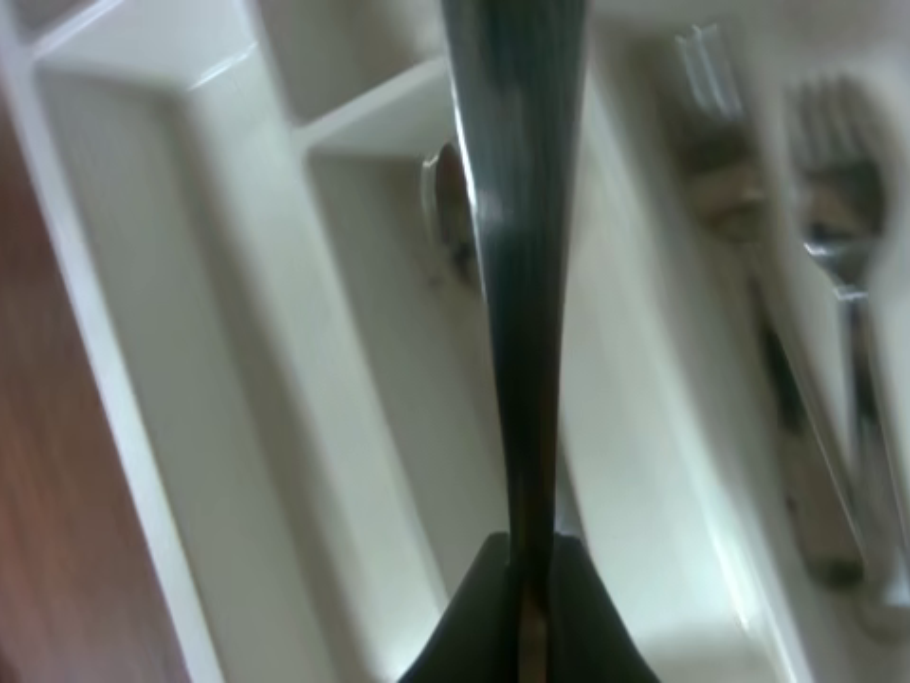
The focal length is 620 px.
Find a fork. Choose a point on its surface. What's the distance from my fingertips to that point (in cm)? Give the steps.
Where the fingertips would meet: pixel (527, 565), depth ~ 9.5 cm
Fork: pixel (835, 135), depth ~ 20.8 cm
Ahead = object depth - fingertip depth = 20.8 - 9.5 = 11.3 cm
Right of the fingertips ~ 10.4 cm
Down from the fingertips ~ -10.4 cm
Total distance = sqrt(ahead**2 + right**2 + down**2) = sqrt(11.3**2 + 10.4**2 + (-10.4)**2) = 18.5 cm
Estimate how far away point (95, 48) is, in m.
0.25
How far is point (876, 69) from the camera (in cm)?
20.6
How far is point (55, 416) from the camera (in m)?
0.31
